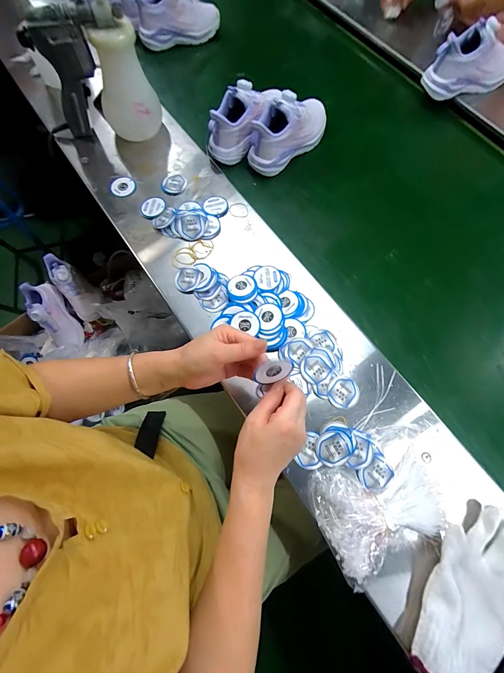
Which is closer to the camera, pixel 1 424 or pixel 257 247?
pixel 1 424

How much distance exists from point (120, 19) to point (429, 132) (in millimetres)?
723

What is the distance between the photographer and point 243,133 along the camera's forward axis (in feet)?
1.88

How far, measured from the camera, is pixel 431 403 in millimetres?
481

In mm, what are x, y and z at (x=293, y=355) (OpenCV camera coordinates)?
(64, 29, 460)

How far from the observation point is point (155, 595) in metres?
0.24

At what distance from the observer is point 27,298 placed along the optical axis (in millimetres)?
787

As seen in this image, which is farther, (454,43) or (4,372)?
(454,43)

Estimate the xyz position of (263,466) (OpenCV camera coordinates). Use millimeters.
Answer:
(12, 136, 311)

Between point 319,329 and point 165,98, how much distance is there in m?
0.62

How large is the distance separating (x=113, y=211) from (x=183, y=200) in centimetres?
12.7

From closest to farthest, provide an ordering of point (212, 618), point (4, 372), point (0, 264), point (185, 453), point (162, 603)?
point (162, 603), point (212, 618), point (4, 372), point (185, 453), point (0, 264)

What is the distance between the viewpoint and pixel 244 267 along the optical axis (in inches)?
20.34

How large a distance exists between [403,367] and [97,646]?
0.49 meters

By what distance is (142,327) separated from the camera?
79.5 centimetres

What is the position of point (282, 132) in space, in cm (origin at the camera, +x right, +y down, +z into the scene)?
(5.6, -37.7, 55.0)

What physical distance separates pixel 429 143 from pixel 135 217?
0.74 meters

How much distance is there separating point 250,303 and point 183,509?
0.30 meters

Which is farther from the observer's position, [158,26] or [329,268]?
[158,26]

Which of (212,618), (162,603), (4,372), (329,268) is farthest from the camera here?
(329,268)

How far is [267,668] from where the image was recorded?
1.03m

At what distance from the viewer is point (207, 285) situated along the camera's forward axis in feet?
1.62

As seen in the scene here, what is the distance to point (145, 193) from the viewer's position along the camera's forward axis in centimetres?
55.3
